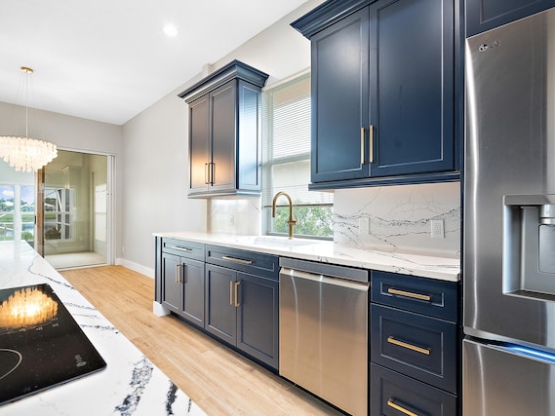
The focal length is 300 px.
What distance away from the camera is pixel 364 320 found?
1.54 meters

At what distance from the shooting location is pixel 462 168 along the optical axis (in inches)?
47.0

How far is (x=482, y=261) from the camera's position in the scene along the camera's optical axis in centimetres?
112

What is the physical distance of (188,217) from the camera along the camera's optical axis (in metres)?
4.23

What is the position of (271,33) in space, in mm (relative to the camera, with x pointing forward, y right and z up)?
(3023, -61, 1775)

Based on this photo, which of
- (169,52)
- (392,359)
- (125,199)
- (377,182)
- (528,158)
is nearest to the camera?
(528,158)

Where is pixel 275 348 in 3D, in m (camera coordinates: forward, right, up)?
(2.03, -0.01, -0.96)

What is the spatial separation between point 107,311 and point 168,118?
9.65 feet

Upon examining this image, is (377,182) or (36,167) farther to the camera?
(36,167)

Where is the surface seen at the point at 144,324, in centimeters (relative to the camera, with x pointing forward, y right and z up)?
(308, -138, -122)

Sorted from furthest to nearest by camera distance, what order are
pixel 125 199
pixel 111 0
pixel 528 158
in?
pixel 125 199
pixel 111 0
pixel 528 158

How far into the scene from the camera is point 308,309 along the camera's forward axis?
1800 millimetres

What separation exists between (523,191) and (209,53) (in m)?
3.54

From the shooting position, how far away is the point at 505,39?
3.56 feet

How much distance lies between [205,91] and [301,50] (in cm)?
117

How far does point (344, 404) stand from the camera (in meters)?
1.62

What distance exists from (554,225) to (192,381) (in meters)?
2.19

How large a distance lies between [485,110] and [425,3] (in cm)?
85

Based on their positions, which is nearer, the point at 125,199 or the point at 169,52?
the point at 169,52

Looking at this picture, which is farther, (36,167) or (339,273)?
(36,167)

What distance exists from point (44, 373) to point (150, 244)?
495 cm

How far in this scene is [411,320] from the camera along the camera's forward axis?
1.39 metres

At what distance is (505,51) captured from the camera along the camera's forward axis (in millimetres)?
1083
